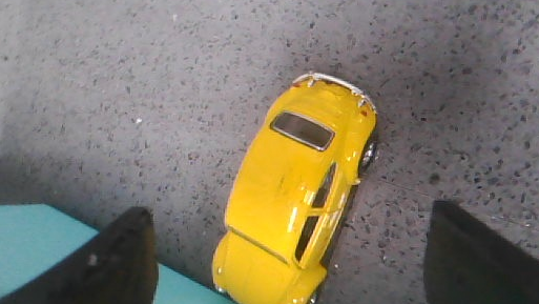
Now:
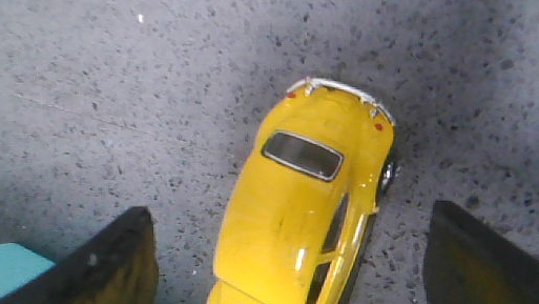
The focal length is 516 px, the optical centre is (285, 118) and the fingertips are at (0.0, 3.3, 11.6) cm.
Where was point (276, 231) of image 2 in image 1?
[277, 187]
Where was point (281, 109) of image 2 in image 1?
[287, 95]
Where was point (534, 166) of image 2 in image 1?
[483, 152]
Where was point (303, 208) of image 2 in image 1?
[299, 170]
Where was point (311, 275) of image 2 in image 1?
[302, 223]
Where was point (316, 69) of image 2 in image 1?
[317, 67]
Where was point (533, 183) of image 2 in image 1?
[481, 165]
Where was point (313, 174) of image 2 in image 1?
[310, 144]
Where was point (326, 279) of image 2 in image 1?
[314, 230]
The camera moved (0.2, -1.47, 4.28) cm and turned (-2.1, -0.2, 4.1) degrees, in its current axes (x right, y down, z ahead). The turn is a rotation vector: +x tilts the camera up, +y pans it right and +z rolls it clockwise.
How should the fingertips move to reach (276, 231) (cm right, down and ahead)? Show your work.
In image 1: (277, 187)
Lens distortion: small
Corrected for the turn = (277, 187) rotated by (2.1, 0.2, -4.1) degrees = (283, 168)
Shift in y = 168 - 231 = -63 px
Pixels from centre = 168 - 118 = 50 px
Depth = (focal length * move down - pixels from centre * move ahead) / shift = (516 * (-1.47) - 50 * 4.28) / (-63) = (-758.52 - 214) / (-63) = -972.52 / (-63) = 15.4 cm
Right of the camera = (x - centre x) * depth / focal length = (276 - 285) * 15.4 / 516 = -0.3 cm
Down from the camera = (y - centre y) * depth / focal length = (231 - 118) * 15.4 / 516 = 3.4 cm
Offset = (right, down, depth) - fingertips = (-0.3, 3.4, 15.4) - (0.0, 3.3, 11.6) = (-0.3, 0.1, 3.8) cm
Between the fingers? no
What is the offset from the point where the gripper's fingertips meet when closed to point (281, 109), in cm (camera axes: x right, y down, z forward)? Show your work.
In image 1: (287, 95)
Lens distortion: small
Corrected for the turn = (287, 95) rotated by (2.1, 0.2, -4.1) degrees = (286, 76)
Shift in y = 76 - 109 = -33 px
Pixels from centre = 76 - 118 = -42 px
Depth = (focal length * move down - pixels from centre * move ahead) / shift = (516 * (-1.47) - (-42) * 4.28) / (-33) = (-758.52 - (-179.76)) / (-33) = -578.76 / (-33) = 17.5 cm
Right of the camera = (x - centre x) * depth / focal length = (281 - 285) * 17.5 / 516 = -0.1 cm
Down from the camera = (y - centre y) * depth / focal length = (109 - 118) * 17.5 / 516 = -0.3 cm
Offset = (right, down, depth) - fingertips = (-0.1, -0.3, 17.5) - (0.0, 3.3, 11.6) = (-0.1, -3.6, 5.9) cm
Between the fingers? no
